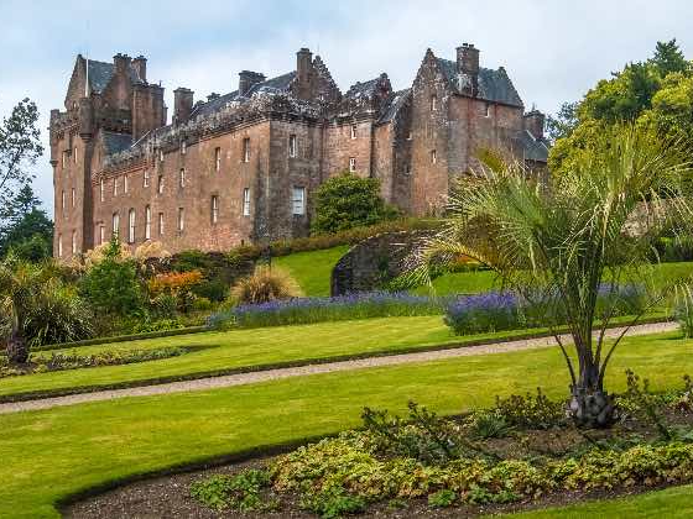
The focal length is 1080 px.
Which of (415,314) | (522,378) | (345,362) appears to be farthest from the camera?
(415,314)

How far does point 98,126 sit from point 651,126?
2597 inches

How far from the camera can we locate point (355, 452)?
1075 cm

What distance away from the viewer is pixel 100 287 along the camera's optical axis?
34.4m

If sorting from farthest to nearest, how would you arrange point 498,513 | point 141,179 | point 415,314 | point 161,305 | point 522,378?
point 141,179 → point 161,305 → point 415,314 → point 522,378 → point 498,513

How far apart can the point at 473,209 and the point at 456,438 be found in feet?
7.61

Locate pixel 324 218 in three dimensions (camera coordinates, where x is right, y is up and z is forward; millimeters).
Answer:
(-1044, 2005, 52525)

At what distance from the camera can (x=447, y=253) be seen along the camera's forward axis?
38.1 feet

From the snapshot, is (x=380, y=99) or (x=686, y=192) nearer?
(x=686, y=192)

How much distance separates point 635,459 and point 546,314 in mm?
3114

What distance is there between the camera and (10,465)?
1136cm

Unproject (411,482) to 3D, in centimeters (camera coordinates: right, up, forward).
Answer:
(57, -196, 948)

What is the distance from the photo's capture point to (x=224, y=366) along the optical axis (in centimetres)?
1914

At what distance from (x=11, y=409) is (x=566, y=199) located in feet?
29.8

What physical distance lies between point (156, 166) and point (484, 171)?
5635 centimetres

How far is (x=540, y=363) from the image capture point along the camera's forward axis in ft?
51.3

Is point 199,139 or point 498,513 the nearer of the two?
point 498,513

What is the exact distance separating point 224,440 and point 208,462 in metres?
0.77

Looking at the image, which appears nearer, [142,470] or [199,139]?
[142,470]

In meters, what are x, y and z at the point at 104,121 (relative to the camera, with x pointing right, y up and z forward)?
(-16.23, 9.27, 73.54)

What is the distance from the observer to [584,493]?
8.72m

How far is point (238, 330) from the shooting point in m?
29.7

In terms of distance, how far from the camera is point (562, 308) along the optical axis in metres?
11.5
